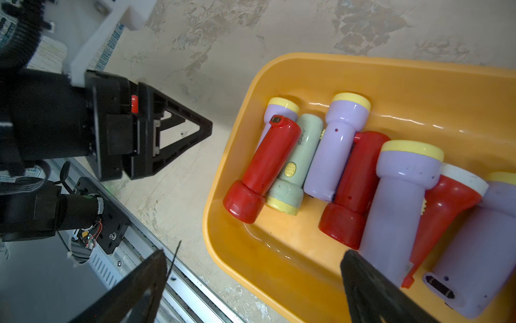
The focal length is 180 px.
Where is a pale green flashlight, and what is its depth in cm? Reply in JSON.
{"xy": [285, 193], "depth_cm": 22.0}
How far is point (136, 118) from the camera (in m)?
0.147
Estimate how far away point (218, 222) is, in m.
0.233
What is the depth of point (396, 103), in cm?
21.4
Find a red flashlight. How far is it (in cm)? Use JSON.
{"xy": [244, 200], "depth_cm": 21.6}
